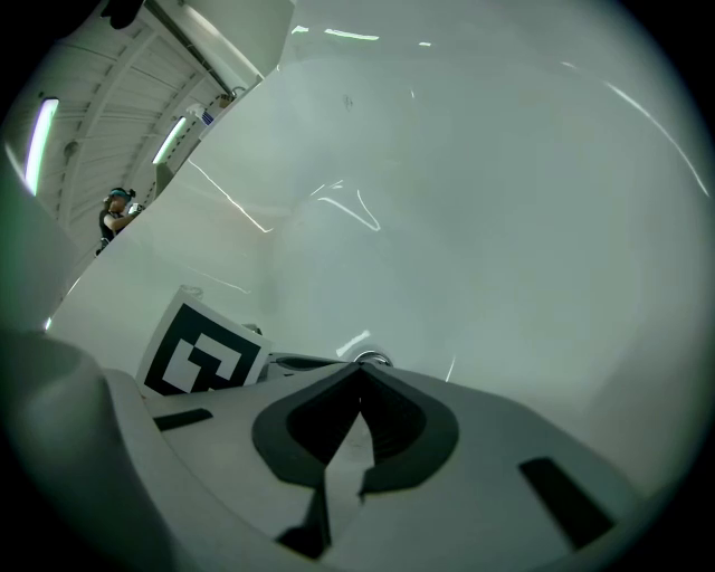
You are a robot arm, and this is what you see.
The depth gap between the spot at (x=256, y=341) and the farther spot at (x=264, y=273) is 39.4 centimetres.
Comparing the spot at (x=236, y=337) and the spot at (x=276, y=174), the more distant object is the spot at (x=276, y=174).
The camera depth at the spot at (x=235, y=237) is 50.9 centimetres.
